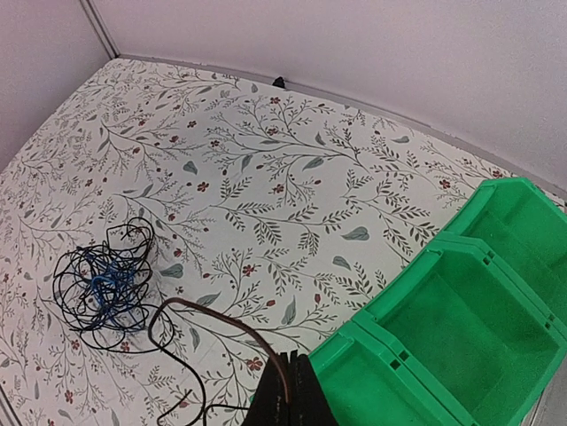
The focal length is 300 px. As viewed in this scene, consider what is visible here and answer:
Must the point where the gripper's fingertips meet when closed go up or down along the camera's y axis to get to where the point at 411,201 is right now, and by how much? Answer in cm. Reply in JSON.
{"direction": "up", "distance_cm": 6.5}

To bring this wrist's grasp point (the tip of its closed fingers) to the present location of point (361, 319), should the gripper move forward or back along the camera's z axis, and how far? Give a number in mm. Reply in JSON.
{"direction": "forward", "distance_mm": 159}

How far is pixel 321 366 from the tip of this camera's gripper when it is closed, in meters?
0.165

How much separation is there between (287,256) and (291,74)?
345 mm

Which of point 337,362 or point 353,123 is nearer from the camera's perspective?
point 337,362

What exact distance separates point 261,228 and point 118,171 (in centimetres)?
28.3

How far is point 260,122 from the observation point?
1.509ft

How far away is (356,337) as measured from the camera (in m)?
0.235

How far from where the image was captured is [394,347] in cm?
20.4

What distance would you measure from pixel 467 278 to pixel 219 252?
0.276 metres

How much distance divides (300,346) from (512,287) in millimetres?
212

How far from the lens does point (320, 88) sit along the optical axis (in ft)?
1.656

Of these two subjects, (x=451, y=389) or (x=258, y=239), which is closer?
(x=451, y=389)

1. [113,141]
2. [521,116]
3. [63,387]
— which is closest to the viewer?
[63,387]

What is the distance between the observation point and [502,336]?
243mm

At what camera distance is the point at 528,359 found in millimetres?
203

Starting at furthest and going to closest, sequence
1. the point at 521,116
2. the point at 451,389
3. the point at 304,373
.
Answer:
the point at 521,116 > the point at 451,389 > the point at 304,373

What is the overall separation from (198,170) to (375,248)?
0.267 metres

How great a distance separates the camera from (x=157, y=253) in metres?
0.366

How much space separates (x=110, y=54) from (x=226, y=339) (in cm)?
90.0

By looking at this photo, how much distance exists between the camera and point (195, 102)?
51.4 cm

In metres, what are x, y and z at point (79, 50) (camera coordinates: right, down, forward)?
(-0.600, -0.470, 0.655)

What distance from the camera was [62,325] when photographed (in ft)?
1.069

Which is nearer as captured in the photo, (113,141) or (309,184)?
(309,184)

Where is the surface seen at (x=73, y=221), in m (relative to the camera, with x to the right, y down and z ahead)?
(-0.350, 0.017, 0.416)

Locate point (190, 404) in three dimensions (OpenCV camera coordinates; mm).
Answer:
(-100, 205, 266)

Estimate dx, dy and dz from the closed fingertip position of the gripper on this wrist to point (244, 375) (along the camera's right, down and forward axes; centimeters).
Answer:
(-4.2, 11.7, 18.5)
